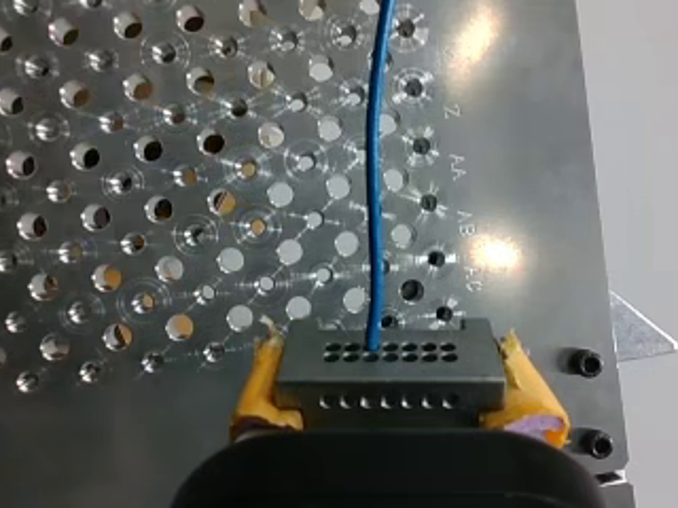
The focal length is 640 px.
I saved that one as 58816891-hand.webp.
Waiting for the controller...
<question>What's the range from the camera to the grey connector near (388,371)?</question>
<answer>Close to 10.9 centimeters.</answer>
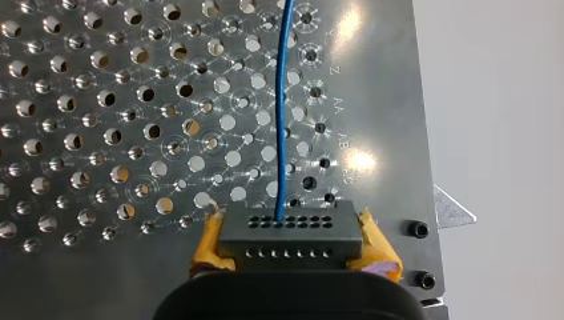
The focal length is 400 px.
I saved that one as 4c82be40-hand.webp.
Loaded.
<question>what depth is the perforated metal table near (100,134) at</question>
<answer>Looks like 21.0 centimeters.</answer>
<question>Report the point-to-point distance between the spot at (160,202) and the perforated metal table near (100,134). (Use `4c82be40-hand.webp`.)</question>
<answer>The distance is about 4.7 centimeters.</answer>
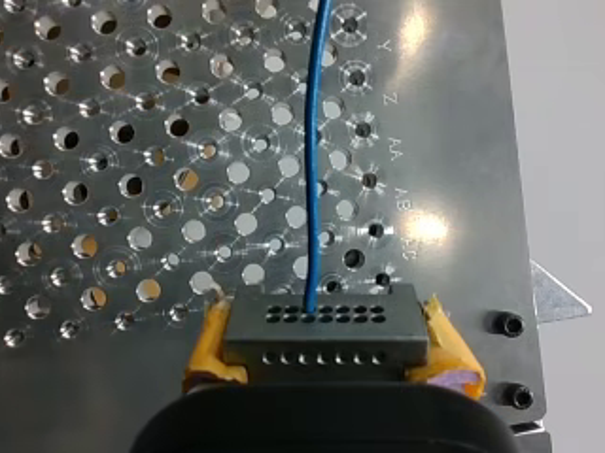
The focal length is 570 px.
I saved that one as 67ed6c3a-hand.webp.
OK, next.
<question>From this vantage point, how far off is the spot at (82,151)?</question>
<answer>The depth is 21.3 centimeters.</answer>
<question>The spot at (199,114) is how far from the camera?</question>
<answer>21.7 centimeters.</answer>
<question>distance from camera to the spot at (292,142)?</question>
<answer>Estimated at 22.0 centimeters.</answer>
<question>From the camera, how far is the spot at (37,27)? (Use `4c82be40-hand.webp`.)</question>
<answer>Its depth is about 20.4 centimeters.</answer>
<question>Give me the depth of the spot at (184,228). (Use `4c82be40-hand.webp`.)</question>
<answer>I'd say 21.7 centimeters.</answer>
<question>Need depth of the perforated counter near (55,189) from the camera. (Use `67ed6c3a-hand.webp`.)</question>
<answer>The camera is 21.3 centimeters from the perforated counter near (55,189).</answer>
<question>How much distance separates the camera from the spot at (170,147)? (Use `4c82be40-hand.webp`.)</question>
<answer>The spot at (170,147) sits about 21.4 centimeters away.</answer>
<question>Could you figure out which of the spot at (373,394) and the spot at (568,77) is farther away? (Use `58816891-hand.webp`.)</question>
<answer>The spot at (568,77) sits farther back.</answer>
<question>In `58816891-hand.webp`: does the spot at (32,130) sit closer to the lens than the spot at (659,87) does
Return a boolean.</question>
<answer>true</answer>
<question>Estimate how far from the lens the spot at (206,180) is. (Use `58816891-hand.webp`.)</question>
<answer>About 21.7 centimeters.</answer>
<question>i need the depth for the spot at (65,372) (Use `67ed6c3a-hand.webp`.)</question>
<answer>It's 21.5 centimeters away.</answer>
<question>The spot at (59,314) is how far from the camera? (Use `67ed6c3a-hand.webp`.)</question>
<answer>That's 21.4 centimeters.</answer>
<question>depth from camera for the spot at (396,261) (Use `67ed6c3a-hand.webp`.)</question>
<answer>The camera is 22.5 centimeters from the spot at (396,261).</answer>
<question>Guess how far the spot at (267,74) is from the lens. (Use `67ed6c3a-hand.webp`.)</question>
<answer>21.8 centimeters or so.</answer>
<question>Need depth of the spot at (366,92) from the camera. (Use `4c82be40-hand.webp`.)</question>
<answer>That's 22.5 centimeters.</answer>
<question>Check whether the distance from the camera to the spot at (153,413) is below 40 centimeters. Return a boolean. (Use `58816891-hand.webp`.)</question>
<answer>true</answer>
